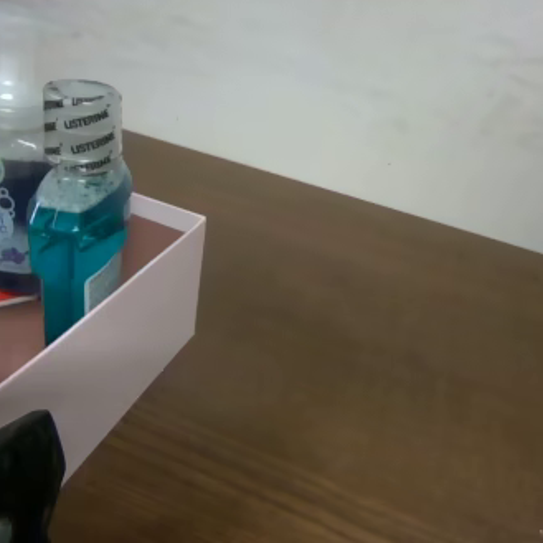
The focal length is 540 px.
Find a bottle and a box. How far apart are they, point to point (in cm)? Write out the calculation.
Bottle: at (81, 202), depth ~ 23.1 cm
Box: at (81, 378), depth ~ 24.0 cm
Difference in the image plane ~ 7.9 cm
Depth difference = 24.0 - 23.1 = 0.9 cm
Distance = sqrt(difference in the image plane**2 + depth difference**2) = sqrt(7.9**2 + 0.9**2) = 8.0 cm
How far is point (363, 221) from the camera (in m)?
0.583
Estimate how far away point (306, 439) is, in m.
0.313
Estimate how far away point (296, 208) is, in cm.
57.9
